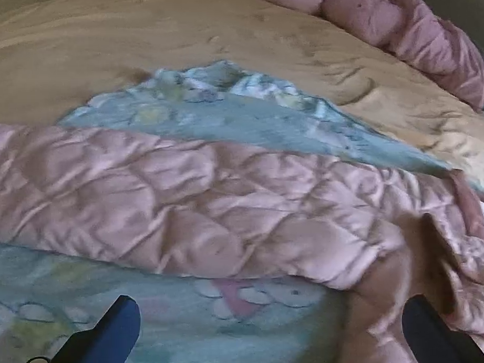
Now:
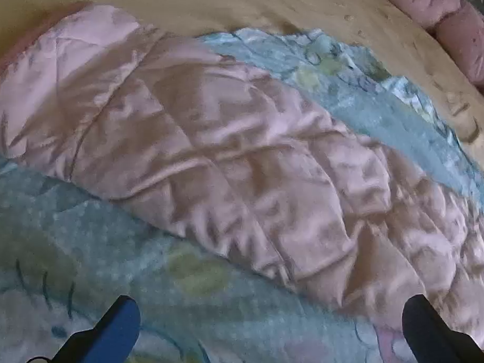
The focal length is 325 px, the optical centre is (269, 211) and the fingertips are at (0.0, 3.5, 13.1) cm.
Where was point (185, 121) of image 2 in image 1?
[39, 183]
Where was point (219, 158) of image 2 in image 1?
[57, 198]
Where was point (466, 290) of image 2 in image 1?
[292, 229]
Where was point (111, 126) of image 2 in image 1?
[0, 201]
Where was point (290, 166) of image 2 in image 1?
[104, 187]
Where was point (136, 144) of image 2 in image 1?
[13, 205]
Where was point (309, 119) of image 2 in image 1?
[131, 149]
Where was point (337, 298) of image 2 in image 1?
[154, 263]
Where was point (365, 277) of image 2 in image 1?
[171, 243]
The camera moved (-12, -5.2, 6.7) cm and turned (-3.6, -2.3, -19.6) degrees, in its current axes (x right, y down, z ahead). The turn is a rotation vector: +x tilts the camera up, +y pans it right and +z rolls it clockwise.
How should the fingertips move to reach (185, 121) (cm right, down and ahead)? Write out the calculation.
In image 1: (39, 183)
Lens distortion: too large to triangulate
Depth: about 15.7 cm
Right of the camera: about -4.3 cm
Down from the camera: about -4.6 cm
From the fingertips = (right, down, depth) - fingertips = (-4.3, -4.6, 15.7) - (0.0, 3.5, 13.1) = (-4.3, -8.1, 2.6) cm
Is that point where the fingertips would close? no
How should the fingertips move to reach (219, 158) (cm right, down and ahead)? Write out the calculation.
In image 1: (57, 198)
Lens distortion: too large to triangulate
Depth: about 15.6 cm
Right of the camera = (x - centre x) * depth / focal length = (219 - 269) * 15.6 / 325 = -2.4 cm
Down from the camera = (y - centre y) * depth / focal length = (158 - 211) * 15.6 / 325 = -2.5 cm
From the fingertips = (right, down, depth) - fingertips = (-2.4, -2.5, 15.6) - (0.0, 3.5, 13.1) = (-2.4, -6.0, 2.5) cm
Is that point where the fingertips would close? no
